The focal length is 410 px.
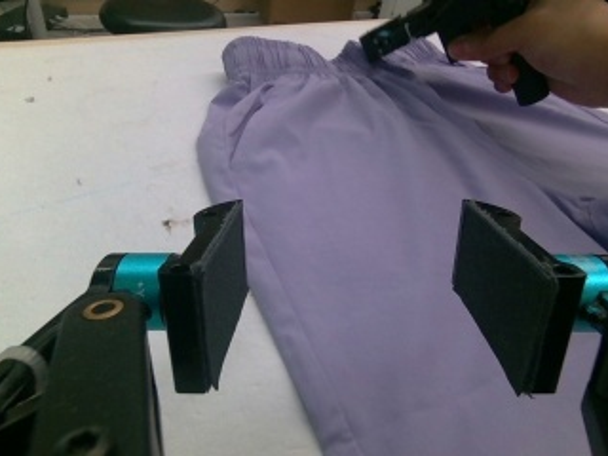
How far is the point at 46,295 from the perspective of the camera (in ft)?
0.548

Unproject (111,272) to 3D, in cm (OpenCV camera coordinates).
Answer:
(-3.7, 0.9, 7.9)

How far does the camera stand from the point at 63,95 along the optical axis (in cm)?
28.4

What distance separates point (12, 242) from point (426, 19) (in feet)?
1.012

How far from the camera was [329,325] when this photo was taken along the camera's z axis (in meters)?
0.175

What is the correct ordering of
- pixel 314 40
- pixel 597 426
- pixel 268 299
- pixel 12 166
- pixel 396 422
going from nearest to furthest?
pixel 597 426, pixel 396 422, pixel 268 299, pixel 12 166, pixel 314 40

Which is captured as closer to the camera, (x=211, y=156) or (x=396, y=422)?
(x=396, y=422)

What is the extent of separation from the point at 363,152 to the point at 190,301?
9.10 inches

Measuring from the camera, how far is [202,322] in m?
0.074

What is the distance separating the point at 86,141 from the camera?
9.78 inches

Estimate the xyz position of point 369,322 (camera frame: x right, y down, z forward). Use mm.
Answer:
(29, 41, 180)

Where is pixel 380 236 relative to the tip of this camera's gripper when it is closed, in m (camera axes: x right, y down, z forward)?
(0.029, -0.003, 0.109)

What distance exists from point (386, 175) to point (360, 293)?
10.5cm

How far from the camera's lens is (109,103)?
286 mm

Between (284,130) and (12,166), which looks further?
(284,130)

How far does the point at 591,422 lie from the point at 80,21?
254.7 cm

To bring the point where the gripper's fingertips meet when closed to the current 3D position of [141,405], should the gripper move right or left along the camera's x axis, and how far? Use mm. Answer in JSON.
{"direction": "left", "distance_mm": 32}

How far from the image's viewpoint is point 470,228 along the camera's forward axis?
0.343 feet

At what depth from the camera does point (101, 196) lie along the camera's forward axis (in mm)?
215

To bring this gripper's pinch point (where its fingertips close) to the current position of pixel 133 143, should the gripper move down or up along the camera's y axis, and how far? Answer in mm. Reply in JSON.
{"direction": "up", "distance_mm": 59}

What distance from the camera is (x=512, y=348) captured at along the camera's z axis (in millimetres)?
84

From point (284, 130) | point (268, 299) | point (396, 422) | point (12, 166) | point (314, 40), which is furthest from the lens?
point (314, 40)

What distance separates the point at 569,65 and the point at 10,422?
12.80 inches

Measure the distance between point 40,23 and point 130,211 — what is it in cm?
162.6

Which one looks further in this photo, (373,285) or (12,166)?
(12,166)

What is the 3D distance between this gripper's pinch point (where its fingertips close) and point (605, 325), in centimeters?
6.0

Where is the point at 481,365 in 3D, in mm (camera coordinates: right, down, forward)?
(75, 58, 171)
